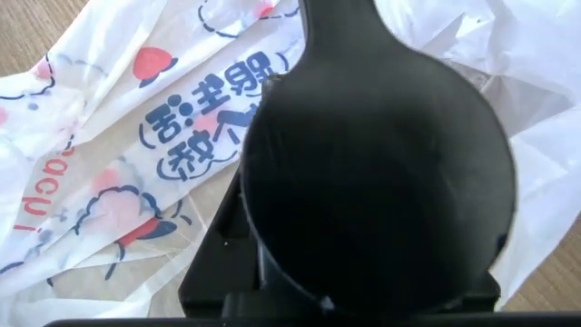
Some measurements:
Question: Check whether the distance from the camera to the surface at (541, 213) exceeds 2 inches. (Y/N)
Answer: Y

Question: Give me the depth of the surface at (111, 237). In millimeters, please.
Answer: 181 millimeters

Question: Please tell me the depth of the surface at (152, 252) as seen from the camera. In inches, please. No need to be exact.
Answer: 7 inches

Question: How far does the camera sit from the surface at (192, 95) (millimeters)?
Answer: 201 millimeters

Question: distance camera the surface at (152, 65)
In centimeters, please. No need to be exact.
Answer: 20 centimeters

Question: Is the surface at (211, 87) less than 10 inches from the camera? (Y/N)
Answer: Y

